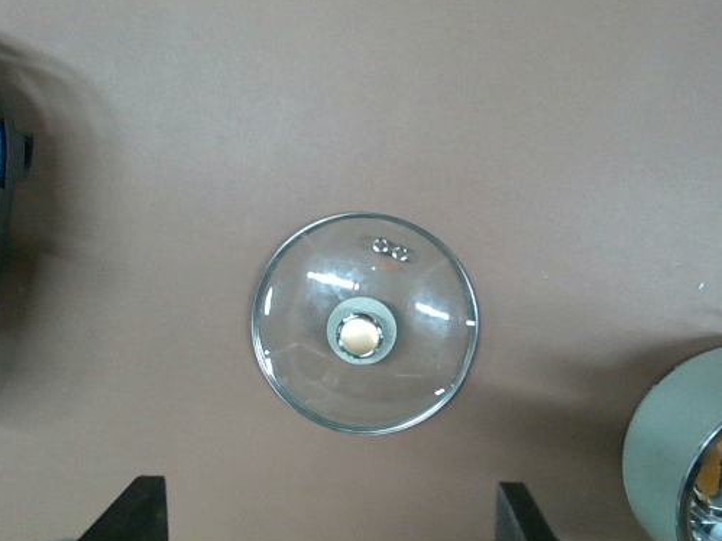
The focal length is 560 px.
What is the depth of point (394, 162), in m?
0.577
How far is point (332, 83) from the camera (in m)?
0.568
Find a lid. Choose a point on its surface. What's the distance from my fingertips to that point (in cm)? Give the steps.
Where the fingertips would meet: pixel (332, 511), depth ≈ 16.4 cm
Lid: pixel (366, 323), depth ≈ 54.7 cm
Forward = object depth - fingertip depth = 54.7 - 16.4 = 38.3 cm
Right of the fingertips ≈ 0.9 cm
Down from the fingertips ≈ -3.9 cm
Straight-line distance = sqrt(forward^2 + right^2 + down^2) = sqrt(38.3^2 + 0.9^2 + (-3.9)^2) = 38.5 cm
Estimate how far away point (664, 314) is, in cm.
58.5
